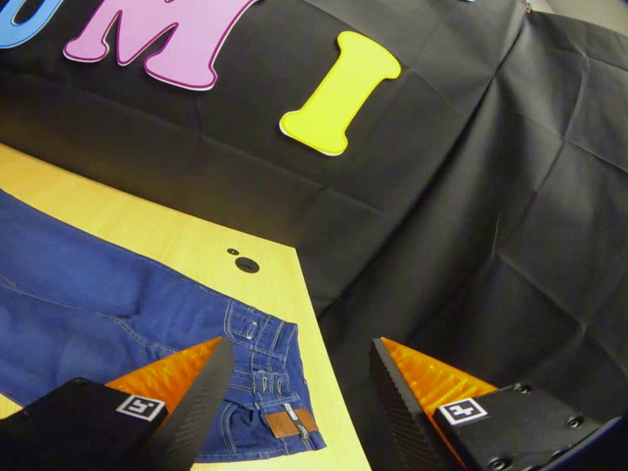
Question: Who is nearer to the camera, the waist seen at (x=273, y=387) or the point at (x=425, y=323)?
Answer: the waist seen at (x=273, y=387)

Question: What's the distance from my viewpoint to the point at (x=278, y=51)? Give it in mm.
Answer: approximately 416 millimeters

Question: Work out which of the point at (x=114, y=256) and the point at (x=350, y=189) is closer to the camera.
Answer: the point at (x=114, y=256)

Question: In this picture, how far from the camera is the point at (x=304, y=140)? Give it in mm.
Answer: approximately 541 millimeters

